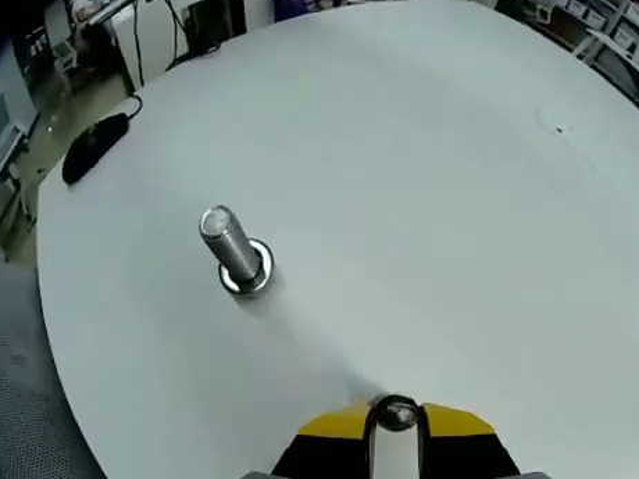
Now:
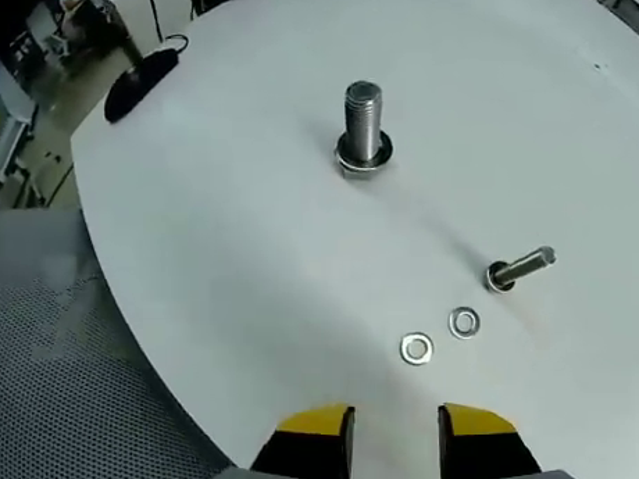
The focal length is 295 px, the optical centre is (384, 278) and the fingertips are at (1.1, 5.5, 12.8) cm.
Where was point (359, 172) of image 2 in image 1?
[241, 294]
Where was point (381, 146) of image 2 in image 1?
[258, 267]
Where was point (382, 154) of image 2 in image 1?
[261, 275]
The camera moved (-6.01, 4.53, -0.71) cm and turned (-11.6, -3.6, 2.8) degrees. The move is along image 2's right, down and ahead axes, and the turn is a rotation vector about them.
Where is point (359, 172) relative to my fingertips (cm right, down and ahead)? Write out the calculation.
Match in image 1: (241, 294)
Lens distortion: too large to triangulate
Depth by eye: about 17.4 cm
Right of the camera: about -1.6 cm
Down from the camera: about -6.6 cm
Offset = (right, down, depth) - fingertips = (-1.6, -6.6, 17.4) - (1.1, 5.5, 12.8) = (-2.7, -12.1, 4.6) cm
Between the fingers? no
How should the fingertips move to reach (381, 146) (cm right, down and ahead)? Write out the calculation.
Match in image 1: (258, 267)
Lens distortion: small
With the camera's turn undone = (258, 267) rotated by (11.6, 3.6, -2.8) degrees = (275, 213)
Parallax in x = 275 - 381 = -106 px
Pixels from centre = 275 - 384 = -109 px
Depth = (focal length * move right - pixels from centre * move ahead) / parallax = (295 * (-6.01) - (-109) * (-0.71)) / (-106) = (-1772.95 - 77.39) / (-106) = -1850.34 / (-106) = 17.5 cm
Right of the camera: about -0.2 cm
Down from the camera: about -8.4 cm
Offset = (right, down, depth) - fingertips = (-0.2, -8.4, 17.5) - (1.1, 5.5, 12.8) = (-1.3, -13.9, 4.7) cm
Between the fingers? no
